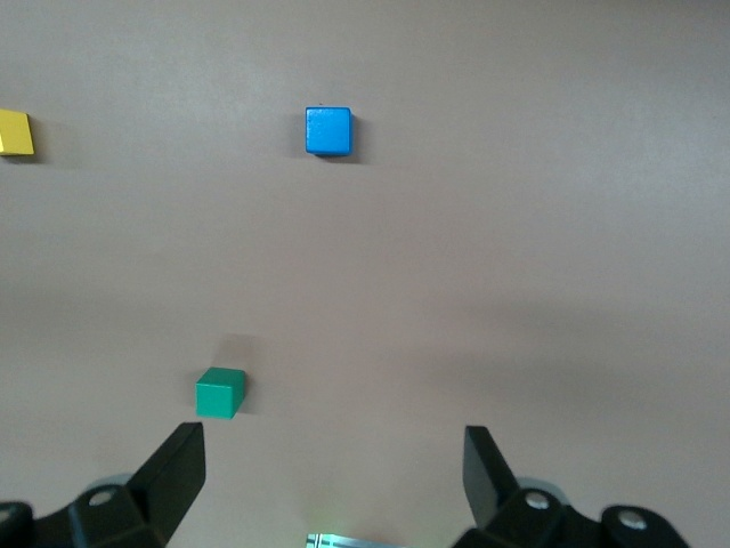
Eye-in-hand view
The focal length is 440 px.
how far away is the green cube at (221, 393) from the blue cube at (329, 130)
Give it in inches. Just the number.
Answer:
14.1
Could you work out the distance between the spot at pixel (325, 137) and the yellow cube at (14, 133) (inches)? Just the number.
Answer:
15.1
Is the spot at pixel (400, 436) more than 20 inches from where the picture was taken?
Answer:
yep
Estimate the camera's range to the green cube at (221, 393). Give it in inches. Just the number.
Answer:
22.6
